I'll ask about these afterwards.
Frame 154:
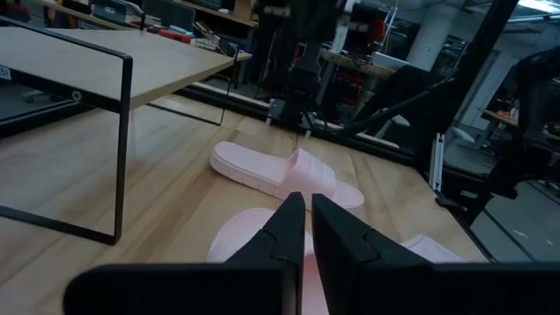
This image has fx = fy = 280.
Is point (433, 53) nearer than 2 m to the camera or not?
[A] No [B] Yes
[A] No

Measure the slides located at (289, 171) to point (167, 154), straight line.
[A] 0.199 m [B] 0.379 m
[A] 0.199 m

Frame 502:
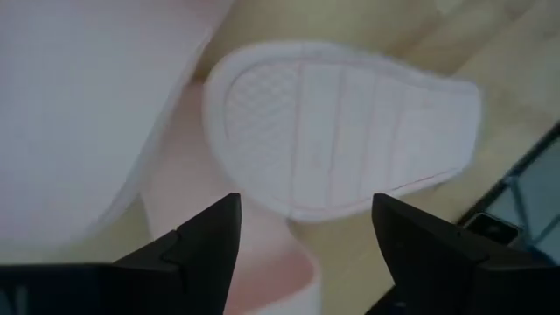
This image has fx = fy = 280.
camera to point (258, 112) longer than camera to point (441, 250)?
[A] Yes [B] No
[A] Yes

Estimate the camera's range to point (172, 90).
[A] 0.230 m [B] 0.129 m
[B] 0.129 m

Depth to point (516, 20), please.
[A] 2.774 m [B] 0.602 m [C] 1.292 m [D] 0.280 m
[D] 0.280 m

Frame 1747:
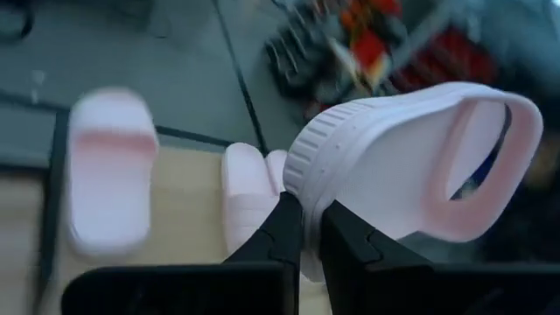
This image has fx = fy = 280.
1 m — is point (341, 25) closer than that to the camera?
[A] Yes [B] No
[B] No

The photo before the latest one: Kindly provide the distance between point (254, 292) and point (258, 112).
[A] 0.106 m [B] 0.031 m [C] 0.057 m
[A] 0.106 m

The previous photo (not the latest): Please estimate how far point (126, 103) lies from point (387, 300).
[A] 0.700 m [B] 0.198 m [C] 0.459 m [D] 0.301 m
[D] 0.301 m

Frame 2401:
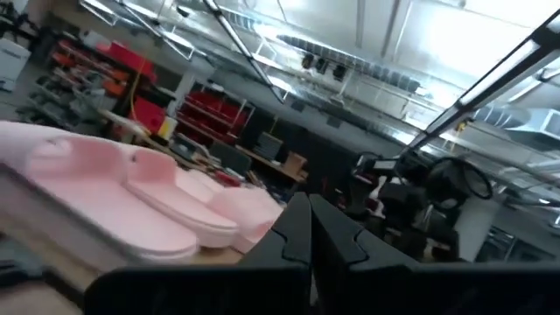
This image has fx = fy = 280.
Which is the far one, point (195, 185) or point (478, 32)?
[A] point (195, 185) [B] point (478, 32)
[B] point (478, 32)

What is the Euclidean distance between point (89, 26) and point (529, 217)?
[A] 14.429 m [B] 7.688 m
[B] 7.688 m

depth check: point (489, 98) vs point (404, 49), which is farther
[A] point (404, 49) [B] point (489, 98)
[A] point (404, 49)

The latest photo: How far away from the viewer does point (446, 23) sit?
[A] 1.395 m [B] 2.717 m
[B] 2.717 m

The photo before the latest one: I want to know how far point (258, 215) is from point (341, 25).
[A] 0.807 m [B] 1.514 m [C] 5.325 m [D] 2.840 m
[D] 2.840 m

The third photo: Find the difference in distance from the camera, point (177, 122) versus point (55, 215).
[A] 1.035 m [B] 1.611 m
[B] 1.611 m

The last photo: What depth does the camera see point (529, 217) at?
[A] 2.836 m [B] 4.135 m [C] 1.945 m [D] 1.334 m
[B] 4.135 m

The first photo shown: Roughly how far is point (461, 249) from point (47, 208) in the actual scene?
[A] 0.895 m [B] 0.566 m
[B] 0.566 m

